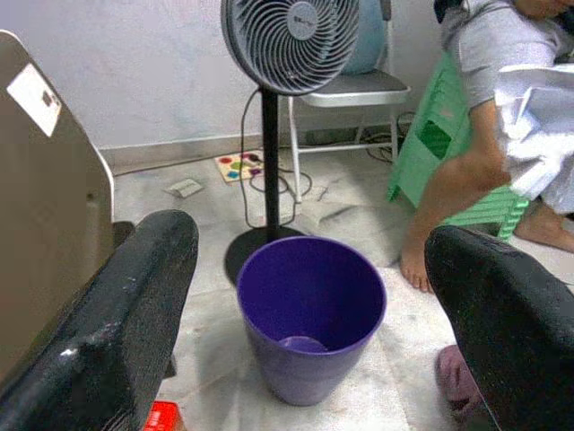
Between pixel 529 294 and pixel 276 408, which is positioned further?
pixel 276 408

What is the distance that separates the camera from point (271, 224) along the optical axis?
3.315 feet

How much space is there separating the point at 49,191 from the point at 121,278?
305 mm

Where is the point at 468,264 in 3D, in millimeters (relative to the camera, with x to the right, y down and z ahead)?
(41, 11, 81)

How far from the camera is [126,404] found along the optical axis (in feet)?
0.206

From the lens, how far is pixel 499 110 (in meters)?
0.211

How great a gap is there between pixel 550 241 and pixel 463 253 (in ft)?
4.476

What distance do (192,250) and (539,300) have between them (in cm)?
7.8

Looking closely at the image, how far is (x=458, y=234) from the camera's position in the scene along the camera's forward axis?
8.9 centimetres

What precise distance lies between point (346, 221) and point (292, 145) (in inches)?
12.99

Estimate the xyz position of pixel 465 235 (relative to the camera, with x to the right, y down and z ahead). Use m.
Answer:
(0.043, 0.004, 0.087)

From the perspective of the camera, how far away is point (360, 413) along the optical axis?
79.1 centimetres

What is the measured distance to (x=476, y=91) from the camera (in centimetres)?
78.3

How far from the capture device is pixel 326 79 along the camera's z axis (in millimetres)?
698

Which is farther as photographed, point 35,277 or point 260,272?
point 260,272

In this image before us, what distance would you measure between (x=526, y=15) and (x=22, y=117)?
94.5cm

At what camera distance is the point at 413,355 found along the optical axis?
89.7 cm

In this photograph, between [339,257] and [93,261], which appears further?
[339,257]

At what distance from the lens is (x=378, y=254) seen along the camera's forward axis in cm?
115.4

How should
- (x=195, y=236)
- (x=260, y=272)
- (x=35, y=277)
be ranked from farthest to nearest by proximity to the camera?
(x=260, y=272)
(x=35, y=277)
(x=195, y=236)

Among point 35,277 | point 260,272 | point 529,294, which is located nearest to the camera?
point 529,294

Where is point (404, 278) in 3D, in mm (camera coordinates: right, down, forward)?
(347, 184, 1083)

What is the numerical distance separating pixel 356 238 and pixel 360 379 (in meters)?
0.477
